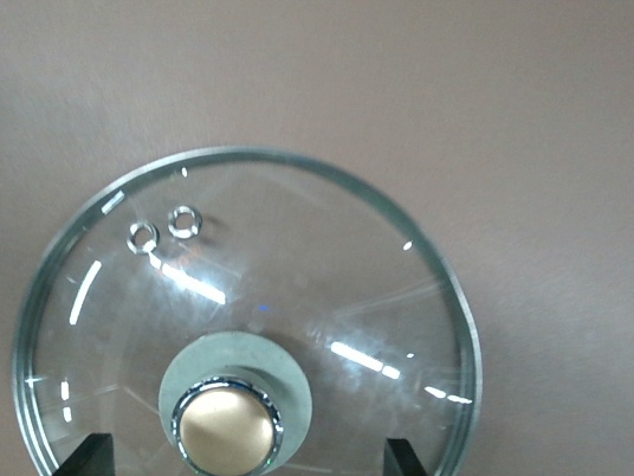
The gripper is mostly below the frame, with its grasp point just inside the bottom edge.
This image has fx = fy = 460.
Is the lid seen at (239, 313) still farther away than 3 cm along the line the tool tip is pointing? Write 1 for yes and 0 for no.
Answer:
1
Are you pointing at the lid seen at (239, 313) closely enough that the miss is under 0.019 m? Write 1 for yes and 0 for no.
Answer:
0
